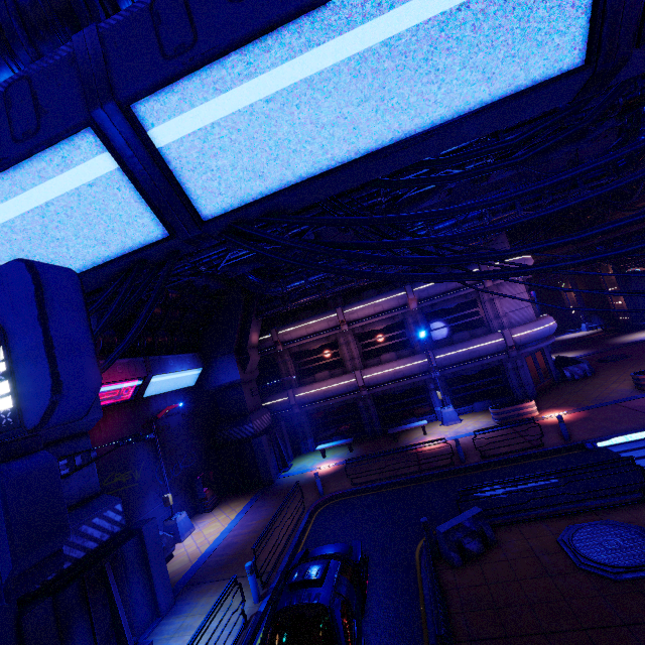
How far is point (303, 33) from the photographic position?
3076mm

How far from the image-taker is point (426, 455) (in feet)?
54.6

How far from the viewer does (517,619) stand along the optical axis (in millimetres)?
6688

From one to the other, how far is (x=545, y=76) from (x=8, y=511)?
18.2ft

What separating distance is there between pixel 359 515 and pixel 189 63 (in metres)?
14.5

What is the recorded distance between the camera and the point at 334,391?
22.5 metres

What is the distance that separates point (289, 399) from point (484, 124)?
69.9 feet

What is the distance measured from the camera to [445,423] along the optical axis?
66.5 feet

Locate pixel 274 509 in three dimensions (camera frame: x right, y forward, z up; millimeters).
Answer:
(-2296, 15469, -8967)

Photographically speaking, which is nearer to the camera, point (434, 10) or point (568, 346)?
point (434, 10)

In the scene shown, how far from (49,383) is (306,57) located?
3535mm

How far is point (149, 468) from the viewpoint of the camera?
15805 millimetres

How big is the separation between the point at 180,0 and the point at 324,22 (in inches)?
57.3

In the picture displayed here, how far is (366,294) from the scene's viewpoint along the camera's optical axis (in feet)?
76.1

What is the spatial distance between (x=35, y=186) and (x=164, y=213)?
58.3 inches

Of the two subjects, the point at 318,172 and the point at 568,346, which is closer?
the point at 318,172

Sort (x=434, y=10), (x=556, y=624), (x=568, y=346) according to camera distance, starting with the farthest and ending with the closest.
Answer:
1. (x=568, y=346)
2. (x=556, y=624)
3. (x=434, y=10)

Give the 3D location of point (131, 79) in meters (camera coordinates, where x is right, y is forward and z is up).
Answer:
(-1.93, 3.26, 2.46)

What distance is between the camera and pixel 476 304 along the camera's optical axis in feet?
72.0

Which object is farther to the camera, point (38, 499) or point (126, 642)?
point (126, 642)

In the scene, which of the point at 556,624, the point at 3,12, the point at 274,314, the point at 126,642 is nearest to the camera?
the point at 3,12

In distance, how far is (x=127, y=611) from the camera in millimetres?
9078

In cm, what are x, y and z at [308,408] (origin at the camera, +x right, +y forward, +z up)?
(-98, 2319, -620)
